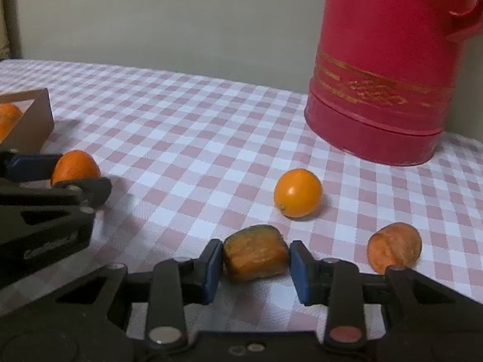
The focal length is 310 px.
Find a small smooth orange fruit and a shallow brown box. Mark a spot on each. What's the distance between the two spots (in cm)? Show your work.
Small smooth orange fruit: pixel (297, 195), depth ≈ 19.1 cm
Shallow brown box: pixel (36, 102), depth ≈ 22.6 cm
Offset across the image ≈ 24.4 cm
Depth offset = 22.6 - 19.1 = 3.5 cm
Straight-line distance = √(offset across the image² + depth offset²) = √(24.4² + 3.5²) = 24.6 cm
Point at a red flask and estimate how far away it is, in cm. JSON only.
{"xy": [404, 1], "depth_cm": 18.8}
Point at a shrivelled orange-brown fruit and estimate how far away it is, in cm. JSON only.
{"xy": [397, 243], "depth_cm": 15.8}
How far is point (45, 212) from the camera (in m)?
0.105
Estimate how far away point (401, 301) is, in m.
0.068
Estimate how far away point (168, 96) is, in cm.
34.5
